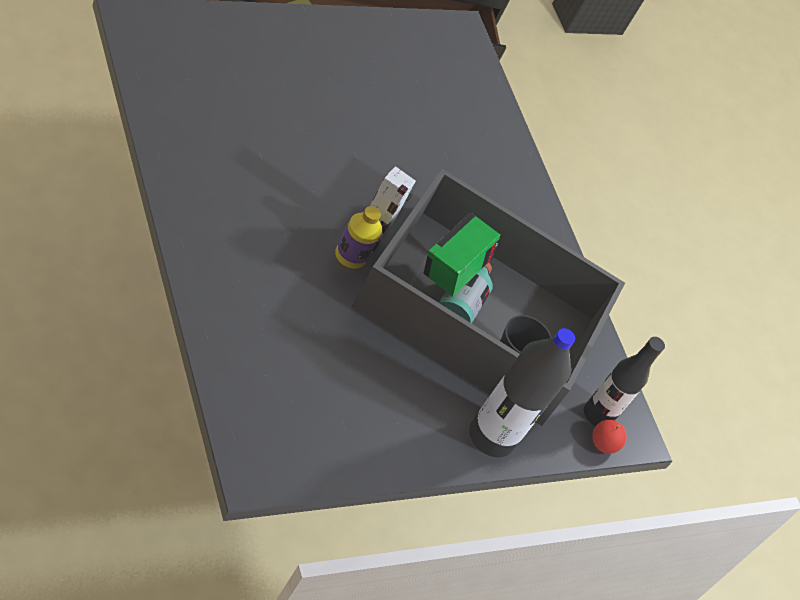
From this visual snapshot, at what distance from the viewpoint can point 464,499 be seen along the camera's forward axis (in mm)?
3393

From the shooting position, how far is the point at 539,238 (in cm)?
277.1

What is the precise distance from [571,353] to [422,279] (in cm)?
31.0

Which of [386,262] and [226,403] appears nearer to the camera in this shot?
[226,403]

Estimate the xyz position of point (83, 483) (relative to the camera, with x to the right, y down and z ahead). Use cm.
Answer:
(-65.5, 38.0, 309.5)

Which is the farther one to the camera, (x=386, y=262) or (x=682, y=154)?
(x=682, y=154)

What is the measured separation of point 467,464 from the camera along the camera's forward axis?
255.2 centimetres

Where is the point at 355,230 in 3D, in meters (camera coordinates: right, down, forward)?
(-0.079, -0.123, 2.654)

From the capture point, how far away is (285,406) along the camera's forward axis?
8.186 feet

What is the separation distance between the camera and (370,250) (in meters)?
2.693

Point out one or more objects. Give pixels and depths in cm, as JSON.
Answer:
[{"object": "box", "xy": [391, 199], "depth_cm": 264.8}]

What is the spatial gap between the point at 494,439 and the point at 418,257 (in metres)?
0.420

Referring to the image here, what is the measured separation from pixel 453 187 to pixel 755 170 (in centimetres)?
191.7

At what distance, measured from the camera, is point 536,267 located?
282.1 cm

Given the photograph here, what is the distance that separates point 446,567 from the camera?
2.171m

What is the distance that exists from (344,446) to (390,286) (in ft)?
0.972

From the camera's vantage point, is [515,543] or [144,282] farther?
[144,282]

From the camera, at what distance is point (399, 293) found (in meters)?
2.593
